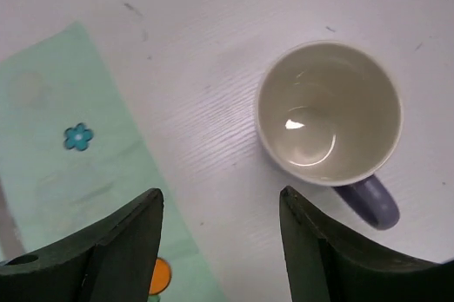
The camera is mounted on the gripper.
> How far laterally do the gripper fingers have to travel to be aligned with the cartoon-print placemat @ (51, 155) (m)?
0.153 m left
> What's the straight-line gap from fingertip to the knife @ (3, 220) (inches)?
9.7 in
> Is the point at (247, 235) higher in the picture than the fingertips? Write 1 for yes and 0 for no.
0
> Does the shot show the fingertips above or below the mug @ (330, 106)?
below
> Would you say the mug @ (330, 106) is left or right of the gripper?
right
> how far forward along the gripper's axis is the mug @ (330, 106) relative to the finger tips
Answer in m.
0.105 m
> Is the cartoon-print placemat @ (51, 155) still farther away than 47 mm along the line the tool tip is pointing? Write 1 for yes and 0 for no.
1
